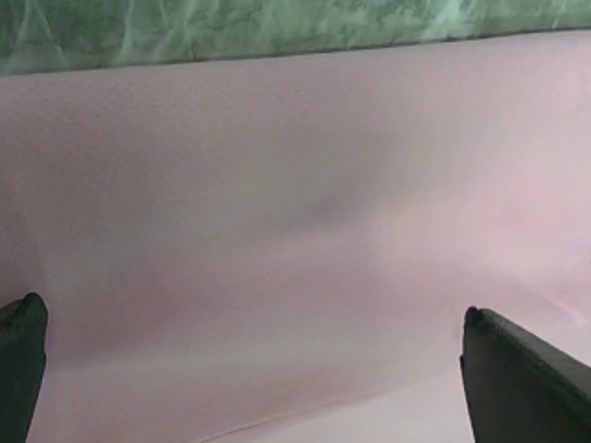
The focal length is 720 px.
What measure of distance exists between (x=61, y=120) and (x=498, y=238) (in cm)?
14.0

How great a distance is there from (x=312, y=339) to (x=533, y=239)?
0.085 meters

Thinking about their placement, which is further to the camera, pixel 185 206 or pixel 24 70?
pixel 185 206

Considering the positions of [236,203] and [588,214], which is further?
[588,214]

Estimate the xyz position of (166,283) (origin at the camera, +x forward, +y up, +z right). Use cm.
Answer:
(17.2, -1.5, -3.1)

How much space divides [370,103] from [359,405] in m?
0.096

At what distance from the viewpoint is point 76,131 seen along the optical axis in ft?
0.486

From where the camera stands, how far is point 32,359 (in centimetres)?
14.0

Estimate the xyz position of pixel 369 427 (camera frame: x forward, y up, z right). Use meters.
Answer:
(0.230, -0.066, 0.023)

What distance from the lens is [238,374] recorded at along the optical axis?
0.194 metres

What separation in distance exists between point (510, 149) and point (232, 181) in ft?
0.299

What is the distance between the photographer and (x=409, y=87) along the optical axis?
0.188 metres

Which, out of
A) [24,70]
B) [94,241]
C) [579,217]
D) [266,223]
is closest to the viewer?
[24,70]

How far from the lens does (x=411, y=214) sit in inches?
8.08

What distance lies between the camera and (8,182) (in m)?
0.145

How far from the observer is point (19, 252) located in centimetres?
15.1

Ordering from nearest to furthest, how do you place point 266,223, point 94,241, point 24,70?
point 24,70, point 94,241, point 266,223

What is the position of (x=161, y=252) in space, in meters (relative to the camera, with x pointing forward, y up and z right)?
(0.169, -0.007, -0.032)

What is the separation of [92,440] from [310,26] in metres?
0.114

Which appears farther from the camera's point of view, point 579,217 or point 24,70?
point 579,217

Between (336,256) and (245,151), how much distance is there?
0.043 m

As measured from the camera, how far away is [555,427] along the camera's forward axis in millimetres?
98

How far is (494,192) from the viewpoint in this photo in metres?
0.219
